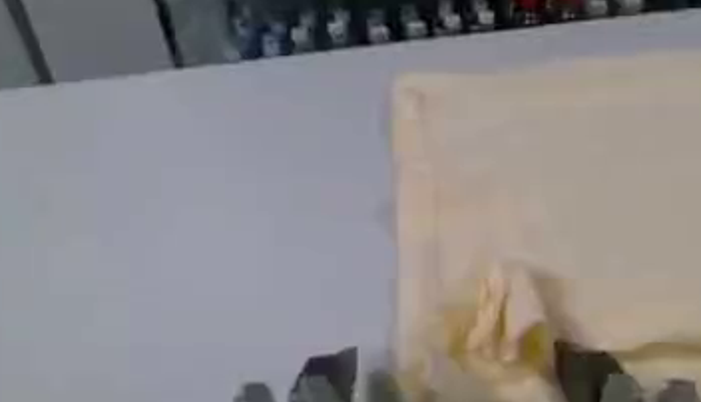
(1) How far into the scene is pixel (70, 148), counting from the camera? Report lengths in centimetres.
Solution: Close to 46.8 cm.
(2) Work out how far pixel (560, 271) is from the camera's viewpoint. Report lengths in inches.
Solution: It's about 10.6 in away.
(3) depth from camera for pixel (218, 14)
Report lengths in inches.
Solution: I'd say 57.5 in.
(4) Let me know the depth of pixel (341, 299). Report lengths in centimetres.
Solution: It's roughly 28.0 cm from the lens.
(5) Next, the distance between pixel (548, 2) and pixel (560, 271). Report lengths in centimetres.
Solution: I'd say 112.9 cm.
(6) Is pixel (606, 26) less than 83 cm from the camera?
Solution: Yes
